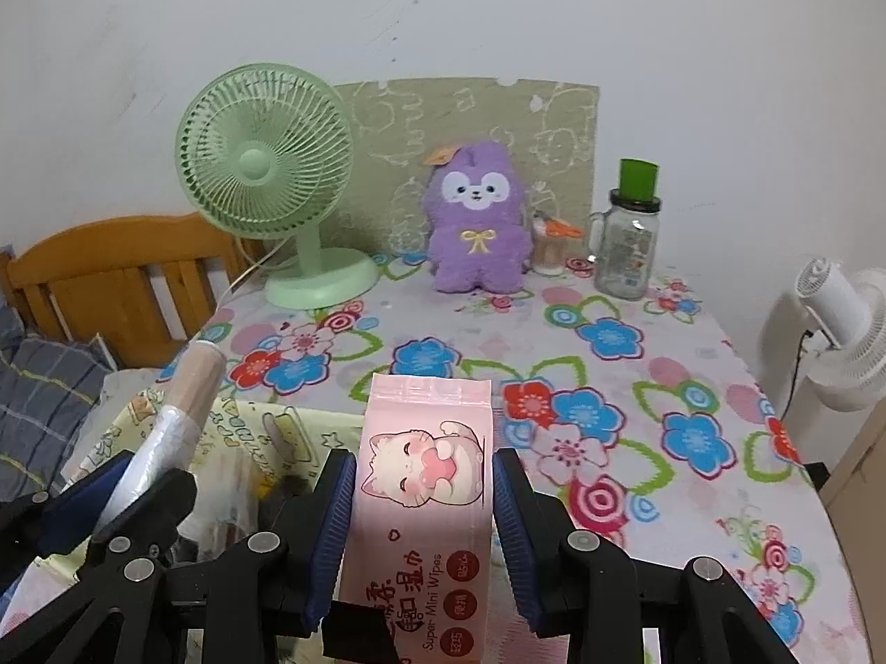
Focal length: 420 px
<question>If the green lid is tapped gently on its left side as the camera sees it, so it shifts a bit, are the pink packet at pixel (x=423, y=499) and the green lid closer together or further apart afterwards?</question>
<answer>Further apart</answer>
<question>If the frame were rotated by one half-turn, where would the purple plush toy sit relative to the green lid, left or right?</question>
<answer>Right</answer>
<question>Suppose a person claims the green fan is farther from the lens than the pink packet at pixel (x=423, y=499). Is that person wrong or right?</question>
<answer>Right</answer>
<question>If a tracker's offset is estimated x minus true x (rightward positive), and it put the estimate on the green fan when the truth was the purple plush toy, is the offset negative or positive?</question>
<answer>Negative</answer>
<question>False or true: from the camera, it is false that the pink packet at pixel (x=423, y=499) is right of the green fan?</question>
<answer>False</answer>
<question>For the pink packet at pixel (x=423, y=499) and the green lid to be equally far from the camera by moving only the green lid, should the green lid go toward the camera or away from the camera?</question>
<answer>Toward the camera</answer>
